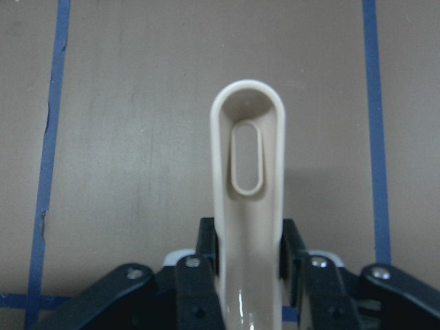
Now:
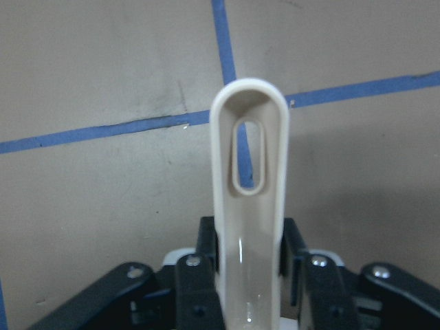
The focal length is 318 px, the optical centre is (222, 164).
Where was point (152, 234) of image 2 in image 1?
out of view
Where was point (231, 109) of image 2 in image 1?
moved
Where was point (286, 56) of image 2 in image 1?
out of view
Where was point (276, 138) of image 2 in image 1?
moved
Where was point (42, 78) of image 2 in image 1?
out of view
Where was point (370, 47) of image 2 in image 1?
out of view
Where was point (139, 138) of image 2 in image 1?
out of view
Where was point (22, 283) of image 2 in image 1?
out of view
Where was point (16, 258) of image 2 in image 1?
out of view
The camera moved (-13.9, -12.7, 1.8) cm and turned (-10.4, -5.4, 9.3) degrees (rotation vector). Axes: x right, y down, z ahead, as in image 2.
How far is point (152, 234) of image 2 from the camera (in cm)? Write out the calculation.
Match in image 1: out of view, so can't triangulate
Depth by eye ≈ 24.9 cm
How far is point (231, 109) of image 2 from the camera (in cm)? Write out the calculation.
Match in image 1: it moved, so can't triangulate
Depth by eye ≈ 14.0 cm
